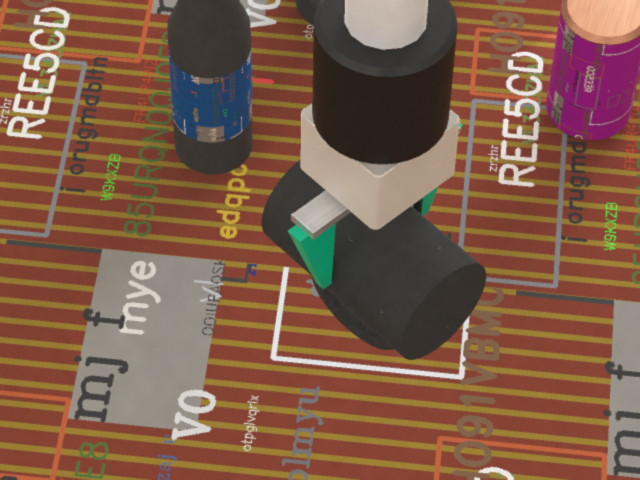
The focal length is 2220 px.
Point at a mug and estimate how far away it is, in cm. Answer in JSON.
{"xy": [385, 273], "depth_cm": 117.7}
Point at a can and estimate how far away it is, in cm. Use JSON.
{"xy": [594, 67], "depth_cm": 163.8}
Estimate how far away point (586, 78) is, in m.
1.650
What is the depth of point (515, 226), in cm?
166.5
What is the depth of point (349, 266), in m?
1.189
